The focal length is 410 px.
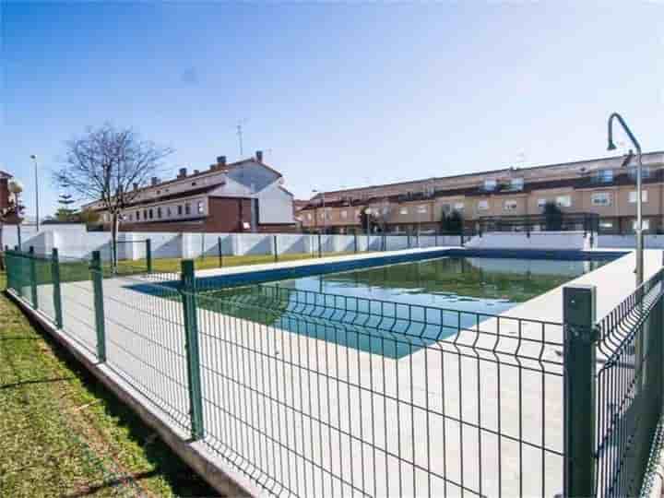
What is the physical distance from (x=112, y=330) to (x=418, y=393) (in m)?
3.55

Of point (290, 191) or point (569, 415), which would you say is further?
point (290, 191)

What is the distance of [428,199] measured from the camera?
1433 inches

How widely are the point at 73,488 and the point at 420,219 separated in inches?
1418

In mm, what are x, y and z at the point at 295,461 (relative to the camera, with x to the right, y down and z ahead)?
(-209, 1219, 2359)

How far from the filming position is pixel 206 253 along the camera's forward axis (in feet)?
72.8

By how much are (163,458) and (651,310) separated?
2936mm

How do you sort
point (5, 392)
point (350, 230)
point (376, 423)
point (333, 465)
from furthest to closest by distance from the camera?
point (350, 230), point (5, 392), point (376, 423), point (333, 465)

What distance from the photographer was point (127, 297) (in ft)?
17.8

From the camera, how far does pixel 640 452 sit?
1.92 meters

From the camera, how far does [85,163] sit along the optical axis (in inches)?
722

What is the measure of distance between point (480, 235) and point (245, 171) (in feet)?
58.5

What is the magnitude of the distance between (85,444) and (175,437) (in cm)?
68

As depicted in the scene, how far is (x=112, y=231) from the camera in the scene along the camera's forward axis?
17234mm

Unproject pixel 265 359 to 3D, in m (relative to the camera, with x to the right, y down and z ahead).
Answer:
(-0.70, 1.15, 4.29)

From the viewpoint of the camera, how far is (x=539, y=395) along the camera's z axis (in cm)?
329

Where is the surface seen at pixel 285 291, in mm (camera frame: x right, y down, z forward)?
(-257, 237, 2273)

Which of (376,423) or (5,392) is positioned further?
(5,392)

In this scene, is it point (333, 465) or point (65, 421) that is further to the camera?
point (65, 421)

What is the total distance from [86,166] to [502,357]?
19.6 m

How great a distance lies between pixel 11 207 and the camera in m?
20.1

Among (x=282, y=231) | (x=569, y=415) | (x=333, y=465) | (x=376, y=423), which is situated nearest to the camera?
(x=569, y=415)

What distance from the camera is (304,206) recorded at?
4816 centimetres
